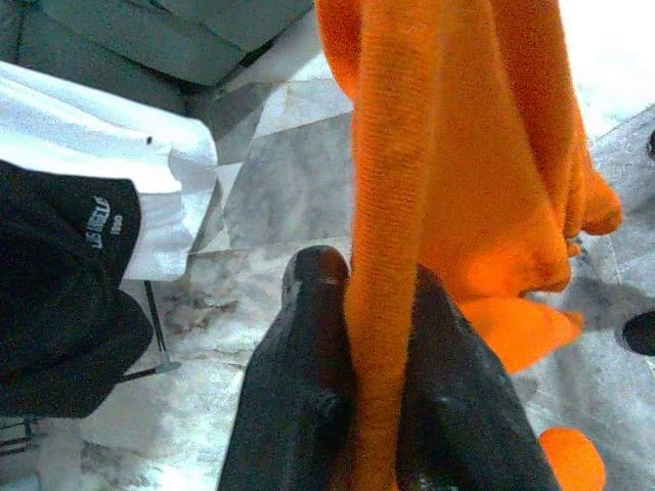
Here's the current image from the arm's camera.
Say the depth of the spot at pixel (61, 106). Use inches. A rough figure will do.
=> 29 in
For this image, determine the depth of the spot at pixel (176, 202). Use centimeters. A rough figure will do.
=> 92 cm
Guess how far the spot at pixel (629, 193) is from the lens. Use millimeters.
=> 661 mm
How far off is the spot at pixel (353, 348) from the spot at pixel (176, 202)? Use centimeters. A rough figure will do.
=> 93 cm
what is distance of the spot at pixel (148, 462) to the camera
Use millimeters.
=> 1092 mm
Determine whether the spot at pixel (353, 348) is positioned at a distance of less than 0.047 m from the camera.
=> No
